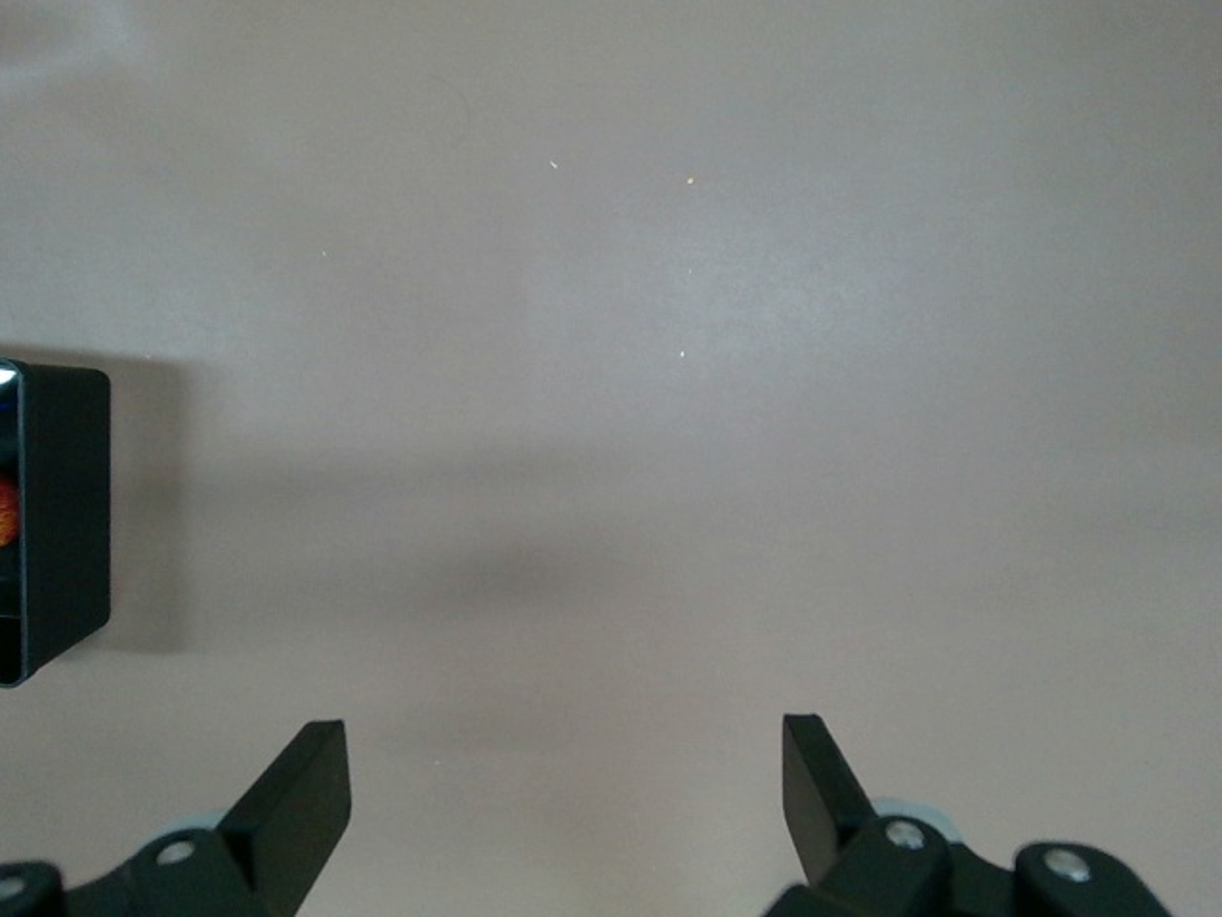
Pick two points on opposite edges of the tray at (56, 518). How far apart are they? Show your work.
Physical size ≈ 22.2 cm
Opposite edges: (55, 367), (55, 658)
Size in the image = 658 − 367 = 291 px
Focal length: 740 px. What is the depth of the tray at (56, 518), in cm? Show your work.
Depth = focal length × physical size ÷ size in the image = 740 × 22.2 ÷ 291 = 56.5 cm
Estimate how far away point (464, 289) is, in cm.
59.6
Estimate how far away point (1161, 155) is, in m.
0.569
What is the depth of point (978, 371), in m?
0.594
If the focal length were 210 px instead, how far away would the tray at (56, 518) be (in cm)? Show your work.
Depth = focal length × physical size ÷ size in the image = 210 × 22.2 ÷ 291 = 16.0 cm
